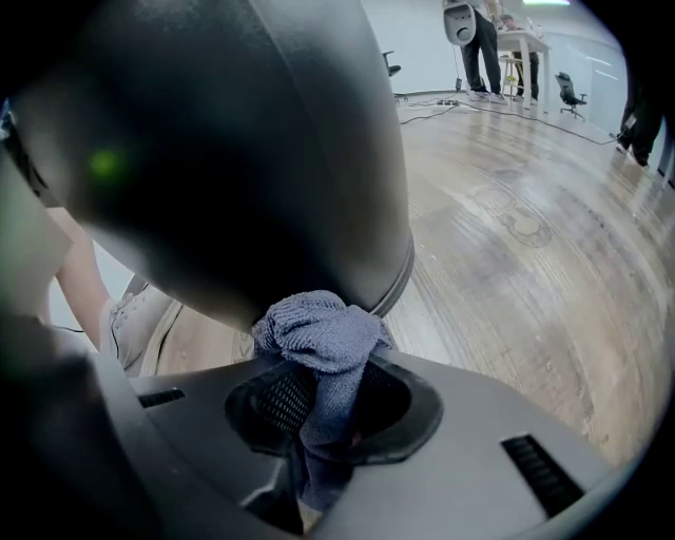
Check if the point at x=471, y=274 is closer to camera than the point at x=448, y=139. Yep
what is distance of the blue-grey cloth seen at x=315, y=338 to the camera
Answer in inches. Maybe 2.9 inches.
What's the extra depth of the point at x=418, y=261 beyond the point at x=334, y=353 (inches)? Close to 2.5 inches.
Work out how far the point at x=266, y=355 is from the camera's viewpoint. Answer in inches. Approximately 3.2 inches.
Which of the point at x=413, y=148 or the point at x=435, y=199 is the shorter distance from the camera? That's the point at x=435, y=199.
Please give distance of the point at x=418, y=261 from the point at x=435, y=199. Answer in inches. Just about 3.9 inches.
